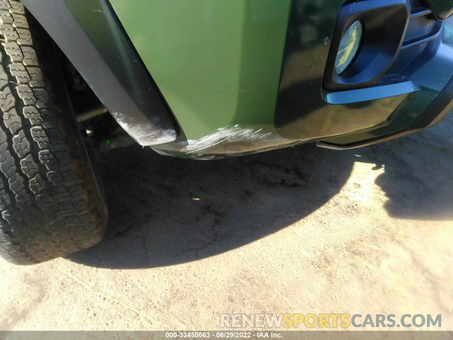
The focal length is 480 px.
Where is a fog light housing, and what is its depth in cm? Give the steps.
Pixel: (349, 47)
Edge pixels: (338, 74), (359, 21)
Size in the image = sqrt((359 - 338)^2 + (74 - 21)^2) = 57 px
True size: about 9.5 cm
Distance from the camera = focal length * true size / size in the image = 480 * 9.5 / 57 = 80.0 cm
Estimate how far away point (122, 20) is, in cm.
70.2
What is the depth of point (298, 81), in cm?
76.6
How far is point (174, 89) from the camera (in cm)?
76.0
